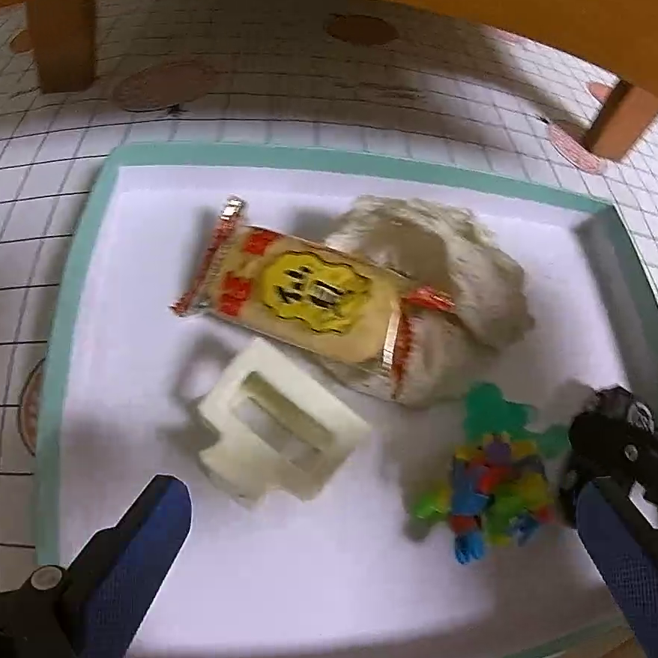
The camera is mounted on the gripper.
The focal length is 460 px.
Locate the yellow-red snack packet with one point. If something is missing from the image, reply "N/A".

(309,299)

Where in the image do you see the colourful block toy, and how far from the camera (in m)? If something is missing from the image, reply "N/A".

(492,486), 0.149 metres

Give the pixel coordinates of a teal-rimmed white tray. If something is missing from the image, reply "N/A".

(76,321)

